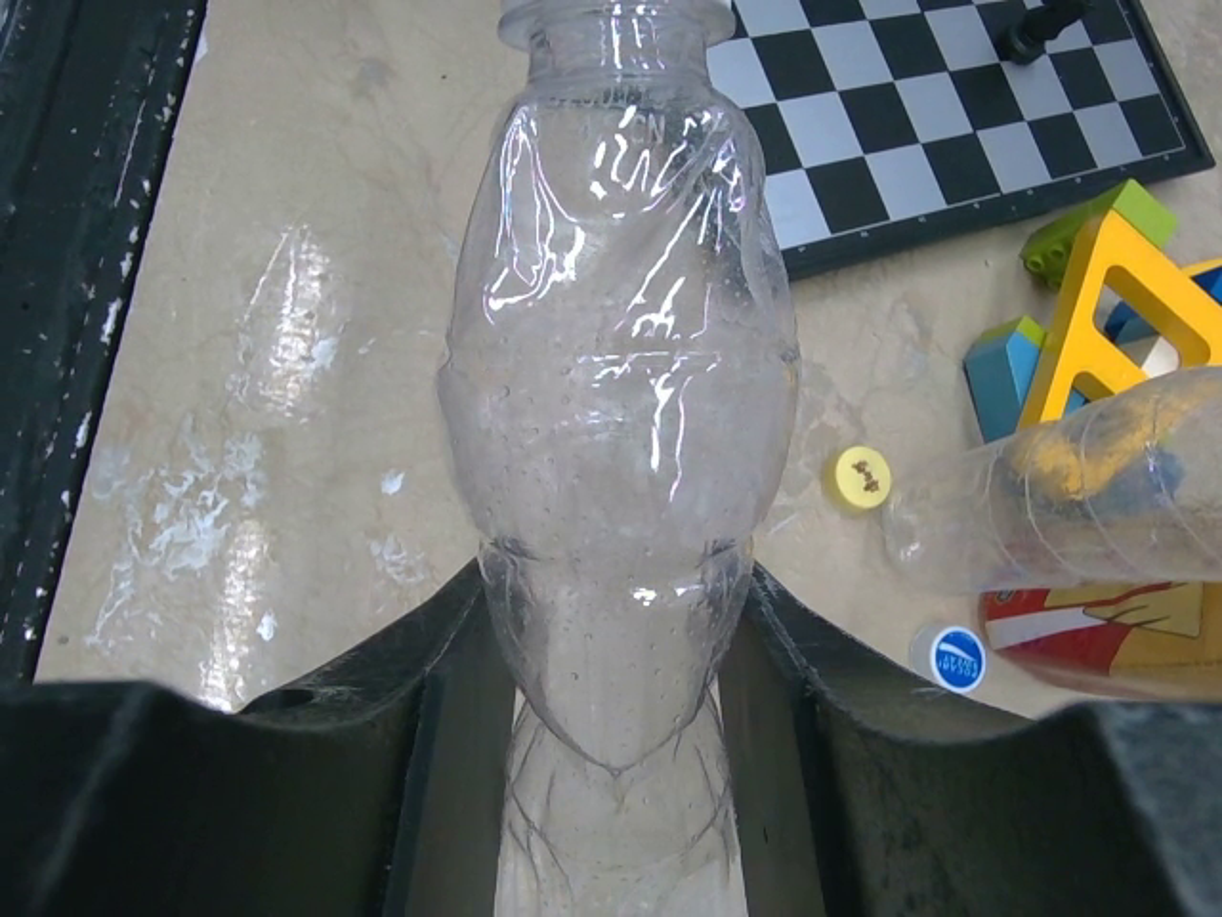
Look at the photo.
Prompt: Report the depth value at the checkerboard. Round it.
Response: 15 in.

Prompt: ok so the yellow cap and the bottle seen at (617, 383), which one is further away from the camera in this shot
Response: I'd go with the yellow cap.

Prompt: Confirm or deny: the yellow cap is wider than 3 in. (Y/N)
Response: N

